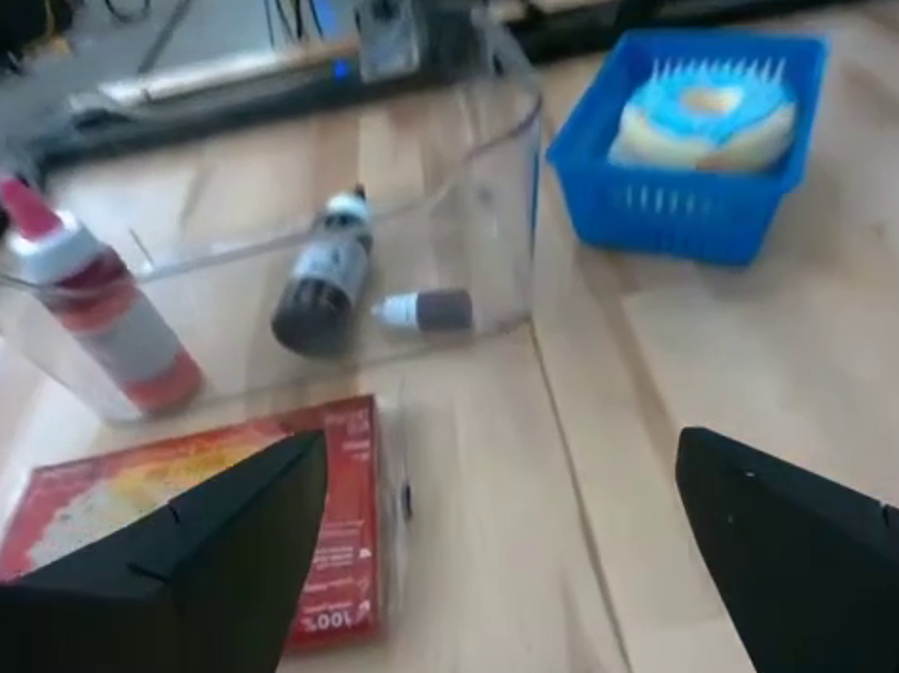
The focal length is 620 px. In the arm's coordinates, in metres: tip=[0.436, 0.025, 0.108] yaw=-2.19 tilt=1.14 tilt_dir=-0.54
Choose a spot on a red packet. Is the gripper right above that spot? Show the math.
Red packet: pixel (344, 527)
Spot straight below the gripper: (549, 671)
Offset right in the image ≈ -0.068 m
Offset up in the image ≈ 0.045 m
Image right, in the arm's axes = (cos(yaw), sin(yaw)) = (cos(-2.19), sin(-2.19)) = (-0.580, -0.814)
Image up, in the arm's axes = (-sin(yaw), cos(yaw)) = (0.814, -0.580)
Move = offset right × image right + offset up × image up = -0.068 × (-0.580, -0.814) + 0.045 × (0.814, -0.580) = (0.076, 0.029) m
Goal = tip + move = (0.436, 0.025) + (0.076, 0.029) = (0.512, 0.054) m
Distance to move = √(0.076² + 0.029²) = 0.081 m
Lined up (within 0.02 m)? 0.081 ≥ 0.02, so no
